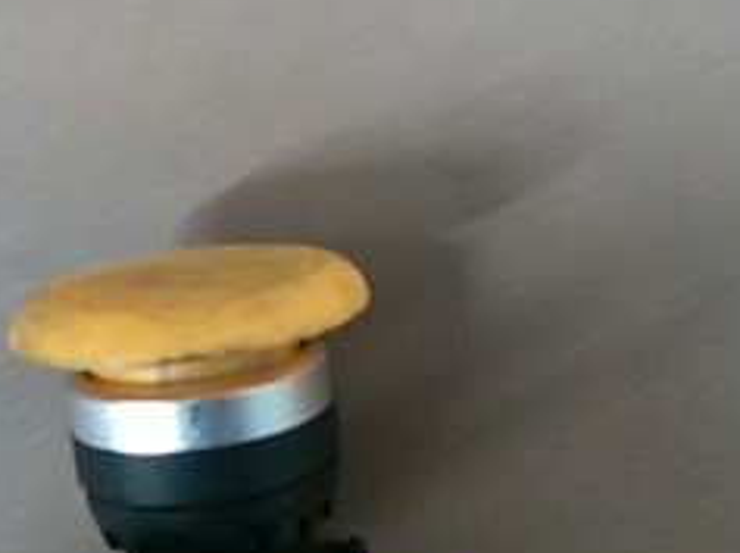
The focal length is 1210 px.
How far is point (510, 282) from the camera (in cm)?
15.2
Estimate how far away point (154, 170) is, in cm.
15.6
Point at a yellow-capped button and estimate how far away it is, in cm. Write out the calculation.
Location: (192, 310)
Endpoints: (13, 349), (365, 274)
Size in the image = sqrt((365 - 13)**2 + (349 - 274)**2) = 360 px
Actual size ~ 3.7 cm
Depth = focal length * actual size / size in the image = 1210 * 3.7 / 360 = 12.4 cm
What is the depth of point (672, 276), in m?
0.149
